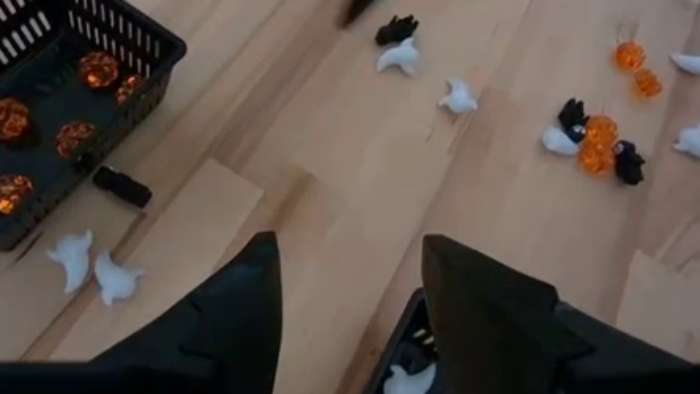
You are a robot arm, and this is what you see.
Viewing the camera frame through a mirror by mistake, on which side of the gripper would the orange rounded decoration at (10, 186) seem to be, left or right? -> right
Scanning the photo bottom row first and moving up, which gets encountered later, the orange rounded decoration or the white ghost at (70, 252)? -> the orange rounded decoration
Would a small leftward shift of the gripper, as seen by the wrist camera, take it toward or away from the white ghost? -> toward
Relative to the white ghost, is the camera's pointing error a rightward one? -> yes
